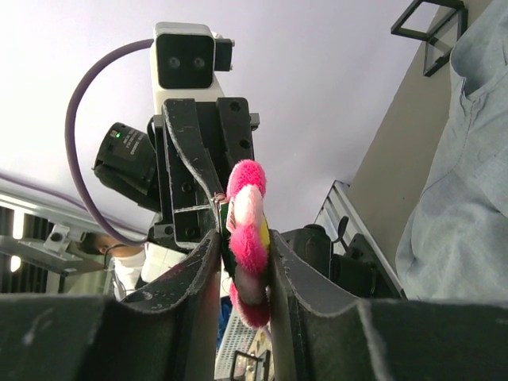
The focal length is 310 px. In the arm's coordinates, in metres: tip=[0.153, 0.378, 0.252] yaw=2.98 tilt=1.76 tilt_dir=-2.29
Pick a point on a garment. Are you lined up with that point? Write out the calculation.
Garment: at (452, 253)
Where the gripper would land, going straight down: (246, 235)
Error right in the image ≈ -0.003 m
Error up in the image ≈ 0.129 m (measured in the arm's xy plane; from this camera angle, the point appears below the landing spot)
Image right, in the arm's axes = (cos(yaw), sin(yaw)) = (cos(2.98), sin(2.98)) = (-0.987, 0.161)
Image up, in the arm's axes = (-sin(yaw), cos(yaw)) = (-0.161, -0.987)
Move = error right × image right + error up × image up = -0.003 × (-0.987, 0.161) + 0.129 × (-0.161, -0.987) = (-0.018, -0.128) m
Target = tip + move = (0.153, 0.378) + (-0.018, -0.128) = (0.135, 0.250) m
Distance to move = √((-0.018)² + (-0.128)²) = 0.129 m
Lined up (within 0.02 m)? 0.129 ≥ 0.02, so no
